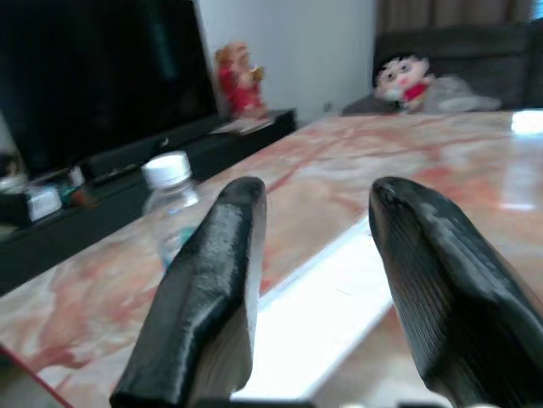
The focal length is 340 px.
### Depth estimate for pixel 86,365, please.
26.6 cm.

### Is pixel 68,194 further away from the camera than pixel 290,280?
Yes.

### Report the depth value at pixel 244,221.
6.9 cm.

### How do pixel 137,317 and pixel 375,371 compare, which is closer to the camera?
Pixel 375,371.

